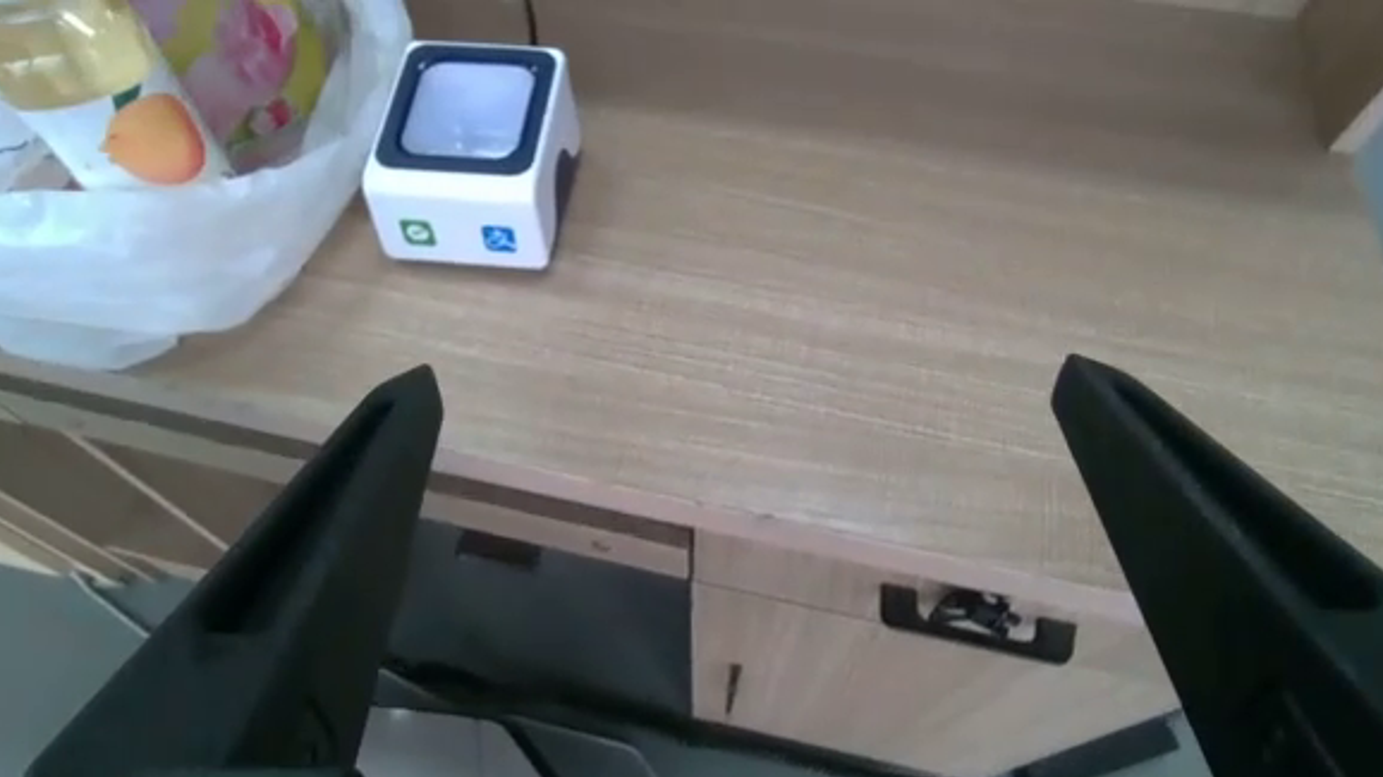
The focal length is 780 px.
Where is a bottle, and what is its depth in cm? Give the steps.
Position in the image: (70, 51)
Edge pixels: (37, 130), (161, 53)
Size in pixels = sqrt((161 - 37)^2 + (130 - 53)^2) = 146 px
True size ≈ 6.3 cm
Distance = focal length * true size / size in pixels = 780 * 6.3 / 146 = 33.7 cm
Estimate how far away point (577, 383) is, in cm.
41.3
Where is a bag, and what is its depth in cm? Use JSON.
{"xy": [87, 273], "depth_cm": 37.4}
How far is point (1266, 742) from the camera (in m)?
0.078
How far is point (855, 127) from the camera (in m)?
0.525
